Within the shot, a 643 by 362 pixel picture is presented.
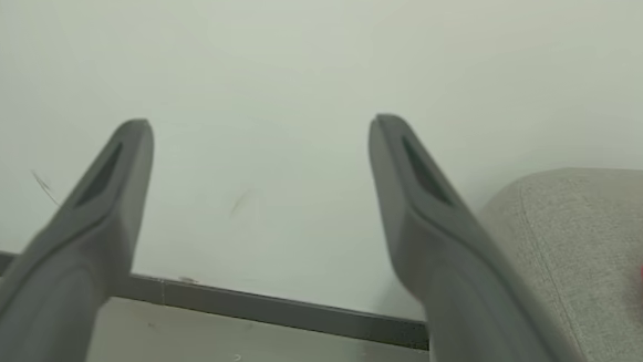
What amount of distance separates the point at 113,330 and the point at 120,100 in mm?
331

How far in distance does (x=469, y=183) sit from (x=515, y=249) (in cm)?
16.3

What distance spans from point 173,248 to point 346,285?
23.1 cm

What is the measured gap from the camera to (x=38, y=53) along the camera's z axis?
0.58 meters

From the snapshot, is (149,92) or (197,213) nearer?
(149,92)

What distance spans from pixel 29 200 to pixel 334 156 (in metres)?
0.42

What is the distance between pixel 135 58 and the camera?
0.57 meters

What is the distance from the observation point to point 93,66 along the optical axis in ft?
1.92

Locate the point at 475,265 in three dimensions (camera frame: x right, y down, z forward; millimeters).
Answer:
(20, 11, 80)

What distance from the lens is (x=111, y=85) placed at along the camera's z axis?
596 mm

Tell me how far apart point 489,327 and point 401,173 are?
0.03m

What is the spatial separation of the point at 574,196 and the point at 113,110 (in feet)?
1.55

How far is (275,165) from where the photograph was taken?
0.64m

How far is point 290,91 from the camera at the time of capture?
1.910ft

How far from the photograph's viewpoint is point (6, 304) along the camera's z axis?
0.218 feet

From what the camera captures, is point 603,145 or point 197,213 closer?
point 603,145

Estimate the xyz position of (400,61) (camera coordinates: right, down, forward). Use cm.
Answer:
(7.7, -12.0, 55.3)

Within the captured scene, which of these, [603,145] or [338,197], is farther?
[338,197]

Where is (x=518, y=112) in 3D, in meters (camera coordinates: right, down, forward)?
(0.192, -0.070, 0.573)

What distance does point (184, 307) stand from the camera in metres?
0.78

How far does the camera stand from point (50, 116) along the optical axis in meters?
0.62
